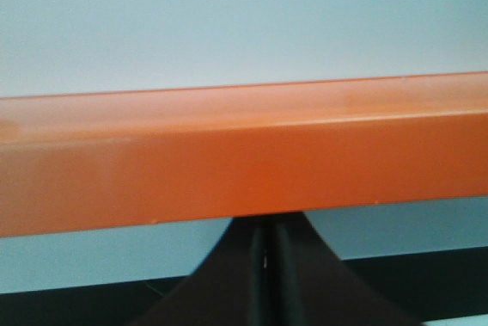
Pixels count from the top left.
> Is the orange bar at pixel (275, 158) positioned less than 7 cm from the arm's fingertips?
Yes
